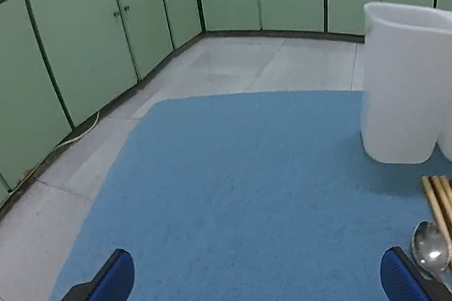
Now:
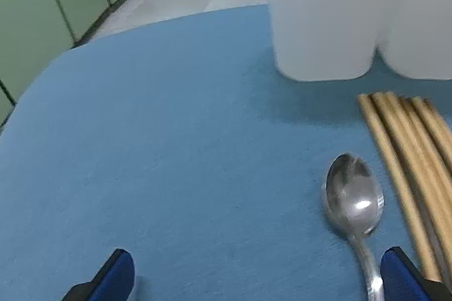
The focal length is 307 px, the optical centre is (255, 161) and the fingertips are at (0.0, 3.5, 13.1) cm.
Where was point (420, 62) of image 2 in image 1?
out of view
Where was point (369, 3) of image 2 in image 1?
[432, 106]
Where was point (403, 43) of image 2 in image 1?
out of view
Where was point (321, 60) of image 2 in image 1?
[396, 146]
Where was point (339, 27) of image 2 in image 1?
[410, 122]
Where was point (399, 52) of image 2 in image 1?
out of view
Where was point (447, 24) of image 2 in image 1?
out of view
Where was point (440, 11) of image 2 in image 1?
out of view
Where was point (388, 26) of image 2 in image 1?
[446, 126]
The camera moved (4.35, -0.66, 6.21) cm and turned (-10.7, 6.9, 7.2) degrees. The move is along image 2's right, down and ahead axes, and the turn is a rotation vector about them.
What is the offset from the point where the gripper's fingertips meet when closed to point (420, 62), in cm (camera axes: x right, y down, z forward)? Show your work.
Same point in image 1: out of view, so can't triangulate
Estimated depth ≈ 16.9 cm
Right of the camera ≈ 10.5 cm
Down from the camera ≈ -6.4 cm
Offset = (right, down, depth) − fingertips = (10.5, -6.4, 16.9) − (0.0, 3.5, 13.1) = (10.5, -9.9, 3.8) cm
Between the fingers? no
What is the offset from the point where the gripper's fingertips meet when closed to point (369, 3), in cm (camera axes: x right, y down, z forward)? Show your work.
Same point in image 1: (432, 106)
Lens distortion: too large to triangulate
Estimated depth ≈ 13.8 cm
Right of the camera ≈ 6.0 cm
Down from the camera ≈ -8.3 cm
Offset = (right, down, depth) − fingertips = (6.0, -8.3, 13.8) − (0.0, 3.5, 13.1) = (6.0, -11.8, 0.7) cm
Between the fingers? no
